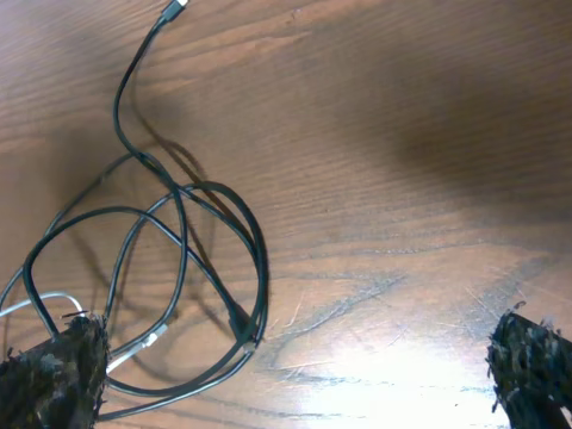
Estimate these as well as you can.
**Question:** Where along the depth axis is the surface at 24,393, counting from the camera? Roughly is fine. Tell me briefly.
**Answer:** The surface at 24,393 appears at a camera distance of 70mm.

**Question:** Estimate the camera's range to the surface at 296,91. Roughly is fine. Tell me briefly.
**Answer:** The scene depth at the surface at 296,91 is 280mm.

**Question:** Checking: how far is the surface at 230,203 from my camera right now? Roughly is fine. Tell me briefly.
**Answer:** The scene depth at the surface at 230,203 is 292mm.

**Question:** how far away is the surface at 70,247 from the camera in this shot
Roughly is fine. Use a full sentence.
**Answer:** Looking through the camera, the surface at 70,247 is about 360mm away.

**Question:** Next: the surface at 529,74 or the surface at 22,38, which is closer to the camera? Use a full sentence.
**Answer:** The surface at 529,74 and the surface at 22,38 differ in depth, and the closer of them is the surface at 529,74.

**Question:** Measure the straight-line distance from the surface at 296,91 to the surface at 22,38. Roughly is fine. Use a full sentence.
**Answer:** The distance of the surface at 296,91 from the surface at 22,38 is about 359mm.

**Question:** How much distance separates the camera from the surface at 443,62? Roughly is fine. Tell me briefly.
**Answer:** The surface at 443,62 appears at a camera distance of 238mm.

